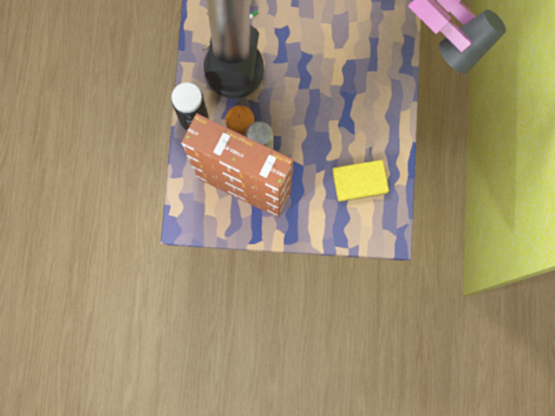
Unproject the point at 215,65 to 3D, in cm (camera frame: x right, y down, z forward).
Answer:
(-12.1, -27.9, 164.9)

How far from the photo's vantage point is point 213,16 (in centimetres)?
143.6

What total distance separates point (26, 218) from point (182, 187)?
840 mm

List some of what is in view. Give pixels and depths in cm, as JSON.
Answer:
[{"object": "sponge", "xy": [360, 180], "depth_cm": 172.6}, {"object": "jar", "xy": [188, 103], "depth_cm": 162.3}]

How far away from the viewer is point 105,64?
97.89 inches

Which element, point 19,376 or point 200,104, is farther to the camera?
point 19,376

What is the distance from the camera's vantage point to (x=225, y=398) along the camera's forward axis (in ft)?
7.614

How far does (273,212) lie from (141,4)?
1.097 metres

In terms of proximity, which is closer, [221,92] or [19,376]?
[221,92]

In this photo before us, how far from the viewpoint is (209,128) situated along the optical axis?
1456 millimetres

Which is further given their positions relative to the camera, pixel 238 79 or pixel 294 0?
pixel 294 0

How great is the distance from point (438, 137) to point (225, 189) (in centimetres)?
95.2

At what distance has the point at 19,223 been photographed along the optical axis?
240.4cm

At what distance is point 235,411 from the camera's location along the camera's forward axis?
2.315 meters

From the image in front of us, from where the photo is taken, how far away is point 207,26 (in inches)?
71.30

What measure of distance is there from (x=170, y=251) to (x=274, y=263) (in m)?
0.296

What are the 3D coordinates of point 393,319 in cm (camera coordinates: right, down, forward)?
(32.3, 31.1, 235.9)

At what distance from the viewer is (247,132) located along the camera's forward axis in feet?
5.358
